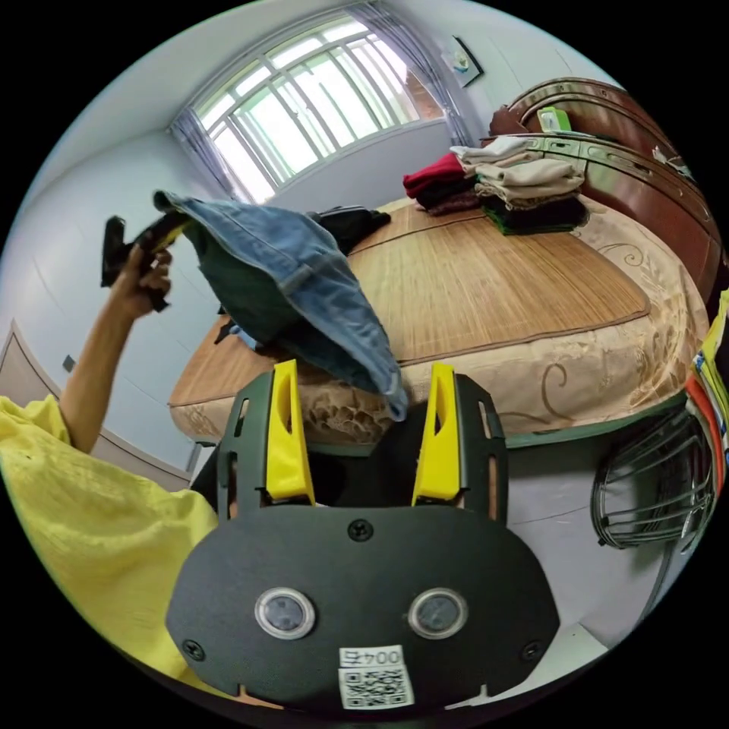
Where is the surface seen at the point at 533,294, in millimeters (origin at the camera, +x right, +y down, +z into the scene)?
(331, -152, 327)

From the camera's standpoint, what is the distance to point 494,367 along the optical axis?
0.287 metres

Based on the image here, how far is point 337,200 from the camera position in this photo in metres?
1.709

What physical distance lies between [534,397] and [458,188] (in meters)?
0.878

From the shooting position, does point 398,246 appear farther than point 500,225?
Yes

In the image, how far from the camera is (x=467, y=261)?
48.0 cm

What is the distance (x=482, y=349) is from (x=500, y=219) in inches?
22.44

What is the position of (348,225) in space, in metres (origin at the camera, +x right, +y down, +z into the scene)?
(-0.087, -0.685, 0.860)

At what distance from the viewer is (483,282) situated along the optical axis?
1.336ft

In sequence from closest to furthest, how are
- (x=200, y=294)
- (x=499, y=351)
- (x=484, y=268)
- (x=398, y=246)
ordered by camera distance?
(x=499, y=351)
(x=484, y=268)
(x=398, y=246)
(x=200, y=294)

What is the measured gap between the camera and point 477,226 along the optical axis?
1.924ft

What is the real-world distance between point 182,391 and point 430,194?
1.532 meters

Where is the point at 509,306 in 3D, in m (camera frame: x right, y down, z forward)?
(0.268, -0.121, 0.336)

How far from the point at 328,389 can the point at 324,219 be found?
2.956 feet

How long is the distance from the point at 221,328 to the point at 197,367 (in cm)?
28.2

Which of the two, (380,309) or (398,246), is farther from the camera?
(398,246)

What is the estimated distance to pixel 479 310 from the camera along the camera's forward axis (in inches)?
14.29

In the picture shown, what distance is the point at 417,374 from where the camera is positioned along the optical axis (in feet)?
1.123

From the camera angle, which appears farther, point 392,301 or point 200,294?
point 200,294

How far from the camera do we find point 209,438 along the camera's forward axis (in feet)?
2.608

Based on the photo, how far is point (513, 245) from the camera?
0.448 m

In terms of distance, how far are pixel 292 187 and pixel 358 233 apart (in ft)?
5.351

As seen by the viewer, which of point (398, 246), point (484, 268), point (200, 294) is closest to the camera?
point (484, 268)
